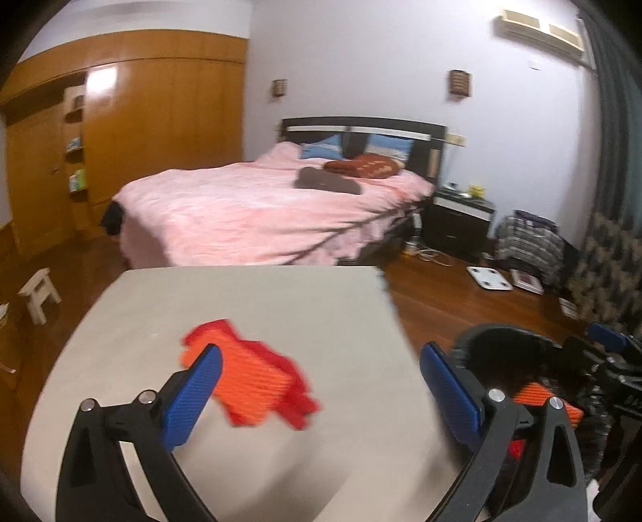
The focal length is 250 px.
Which is the more faraway one, the spot at (472, 345) or the beige table at (248, 297)?
I think the beige table at (248, 297).
what is distance of the spot at (211, 355) to the camera
The spot at (211, 355) sits about 95 mm away.
Give the depth of the spot at (253, 192) relative to the camera.
About 944 mm.
Work out how far the spot at (154, 413) is from the camera's viewpoint.
That's 56 mm.
How far from the camera would you say the spot at (468, 131) is?
The depth is 1548 mm.
Estimate the real-world distance between the beige table at (248, 297) and the spot at (211, 355).
Roughly 313 mm.
Depth check: which is nearer the camera, the spot at (456, 180) or the spot at (210, 350)?
Looks like the spot at (210, 350).
Based on this photo, what's the distance between the spot at (472, 345) and the spot at (468, 131)?
My estimate is 2073 mm.
